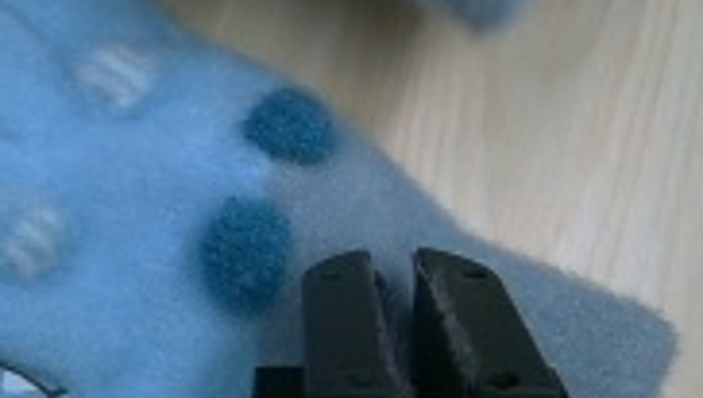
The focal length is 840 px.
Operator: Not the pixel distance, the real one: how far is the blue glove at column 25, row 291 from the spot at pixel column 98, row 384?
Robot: approximately 1.3 centimetres
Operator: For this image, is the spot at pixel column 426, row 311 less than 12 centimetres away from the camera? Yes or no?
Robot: yes
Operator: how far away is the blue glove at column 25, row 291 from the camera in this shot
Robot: approximately 9.0 centimetres
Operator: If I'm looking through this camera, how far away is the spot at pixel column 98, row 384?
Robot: approximately 8.8 centimetres
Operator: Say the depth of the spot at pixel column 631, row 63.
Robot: approximately 15.3 centimetres
